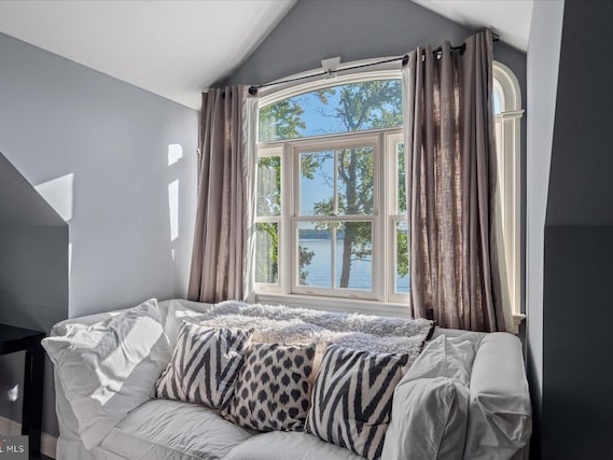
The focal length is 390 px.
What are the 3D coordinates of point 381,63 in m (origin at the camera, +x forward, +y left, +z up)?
(2.46, -0.47, 1.04)

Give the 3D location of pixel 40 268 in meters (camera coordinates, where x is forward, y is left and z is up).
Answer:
(2.36, 1.62, -0.24)

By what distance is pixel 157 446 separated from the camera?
1.67 m

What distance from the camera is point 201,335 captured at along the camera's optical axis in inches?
83.2

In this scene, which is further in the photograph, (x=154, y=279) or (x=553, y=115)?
(x=154, y=279)

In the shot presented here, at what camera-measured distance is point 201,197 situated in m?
2.98

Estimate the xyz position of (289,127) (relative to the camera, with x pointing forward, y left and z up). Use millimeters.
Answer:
(2941, 131, 766)

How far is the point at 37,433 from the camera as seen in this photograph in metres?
2.31

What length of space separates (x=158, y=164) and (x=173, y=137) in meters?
0.27

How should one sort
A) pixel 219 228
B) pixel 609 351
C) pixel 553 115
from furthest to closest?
pixel 219 228
pixel 609 351
pixel 553 115

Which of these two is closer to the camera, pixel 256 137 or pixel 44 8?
pixel 44 8

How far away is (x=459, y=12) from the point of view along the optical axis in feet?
7.08

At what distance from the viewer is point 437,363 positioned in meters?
1.56

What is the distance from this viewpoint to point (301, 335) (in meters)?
2.11

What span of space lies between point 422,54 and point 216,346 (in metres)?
2.00

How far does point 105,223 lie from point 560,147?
2441mm

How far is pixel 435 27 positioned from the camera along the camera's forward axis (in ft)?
7.71

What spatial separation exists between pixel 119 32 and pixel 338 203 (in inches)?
67.3

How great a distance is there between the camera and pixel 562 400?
118 centimetres

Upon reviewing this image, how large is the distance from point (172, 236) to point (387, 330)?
181 cm

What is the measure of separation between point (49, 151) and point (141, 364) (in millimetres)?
1307

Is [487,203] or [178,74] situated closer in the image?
[487,203]

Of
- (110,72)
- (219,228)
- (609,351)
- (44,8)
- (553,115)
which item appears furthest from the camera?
(219,228)
